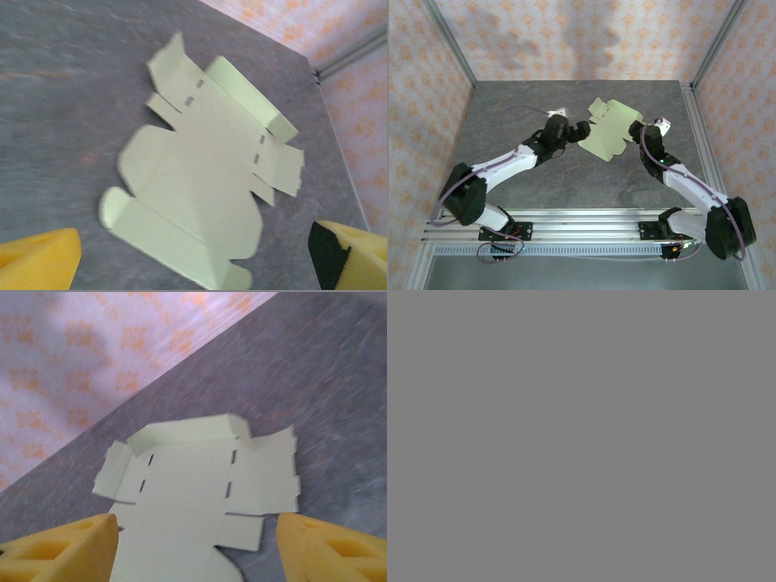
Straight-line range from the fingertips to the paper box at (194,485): 227 mm.
